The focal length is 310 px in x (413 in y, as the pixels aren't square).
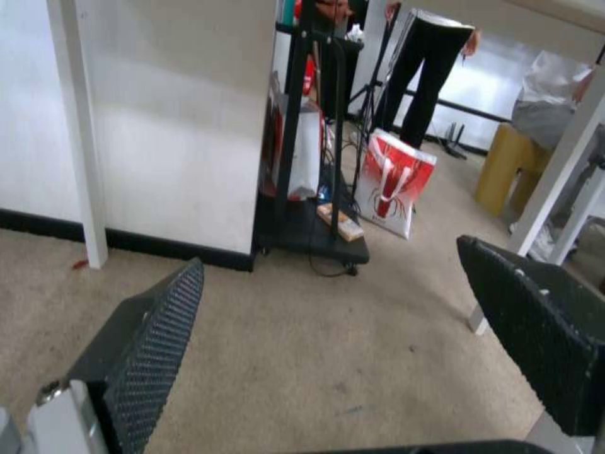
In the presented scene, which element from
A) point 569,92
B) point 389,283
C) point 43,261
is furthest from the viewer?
point 569,92

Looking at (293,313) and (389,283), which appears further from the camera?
(389,283)

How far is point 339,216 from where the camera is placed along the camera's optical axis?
3.847ft

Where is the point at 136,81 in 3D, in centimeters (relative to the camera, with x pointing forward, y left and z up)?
(75.1, 41.8, 28.4)

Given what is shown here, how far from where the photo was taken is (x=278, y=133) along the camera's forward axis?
43.11 inches

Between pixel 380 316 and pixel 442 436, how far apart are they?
1.026ft

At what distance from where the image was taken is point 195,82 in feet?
2.502

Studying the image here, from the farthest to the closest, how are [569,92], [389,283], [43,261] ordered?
1. [569,92]
2. [389,283]
3. [43,261]

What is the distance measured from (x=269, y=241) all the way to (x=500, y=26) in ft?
2.428

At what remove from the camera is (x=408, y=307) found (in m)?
1.050

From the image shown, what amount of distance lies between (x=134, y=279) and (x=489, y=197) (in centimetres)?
199.9

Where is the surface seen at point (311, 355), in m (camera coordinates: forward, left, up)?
(0.807, -0.018, -0.243)

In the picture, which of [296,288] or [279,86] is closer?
[296,288]

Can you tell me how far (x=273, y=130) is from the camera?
111.7 centimetres

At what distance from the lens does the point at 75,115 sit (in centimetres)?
67.8

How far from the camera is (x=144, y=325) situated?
3.15 inches

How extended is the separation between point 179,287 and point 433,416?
2.705 feet

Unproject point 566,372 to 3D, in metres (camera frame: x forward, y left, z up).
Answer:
(0.070, -0.060, -0.024)

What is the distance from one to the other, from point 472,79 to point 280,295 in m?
2.744

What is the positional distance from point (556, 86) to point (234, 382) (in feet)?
6.514

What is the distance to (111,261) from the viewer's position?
88.0 cm

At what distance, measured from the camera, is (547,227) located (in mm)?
1611
